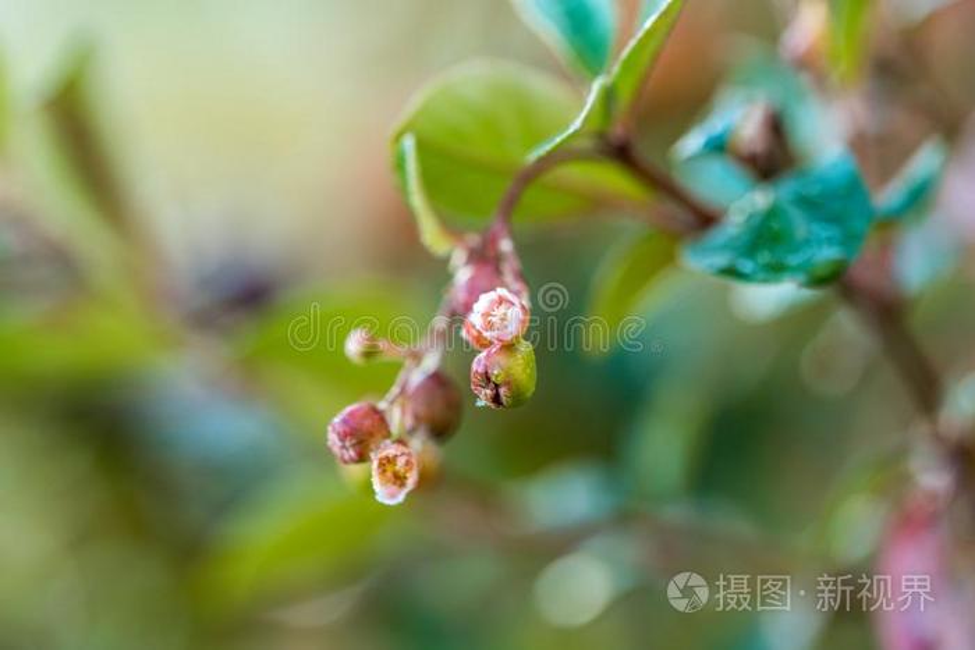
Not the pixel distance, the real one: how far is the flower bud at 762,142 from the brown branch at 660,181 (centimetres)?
1.1
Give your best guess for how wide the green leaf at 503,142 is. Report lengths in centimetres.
1.4
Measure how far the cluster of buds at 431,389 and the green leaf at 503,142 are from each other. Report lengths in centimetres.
2.7
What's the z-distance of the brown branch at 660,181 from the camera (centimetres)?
15.5
